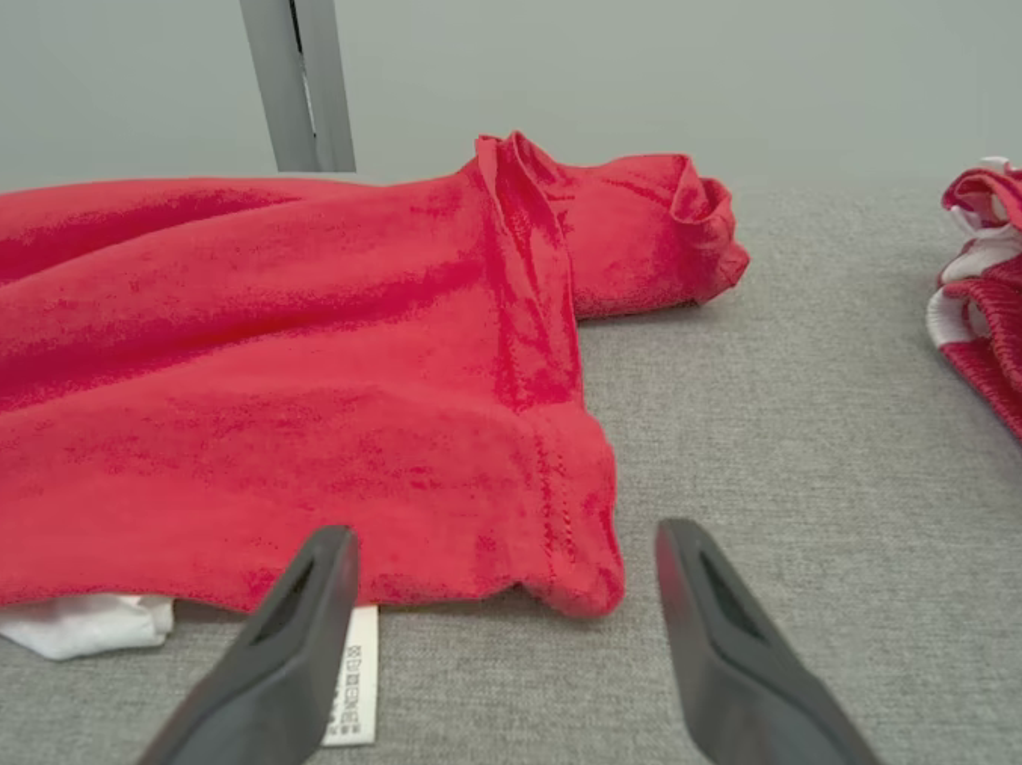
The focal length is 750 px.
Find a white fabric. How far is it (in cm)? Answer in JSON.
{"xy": [73, 626], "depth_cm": 16.5}
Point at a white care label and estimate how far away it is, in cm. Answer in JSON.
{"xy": [361, 728], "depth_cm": 15.2}
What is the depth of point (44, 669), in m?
0.162
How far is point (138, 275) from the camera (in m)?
0.209
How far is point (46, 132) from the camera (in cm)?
66.9
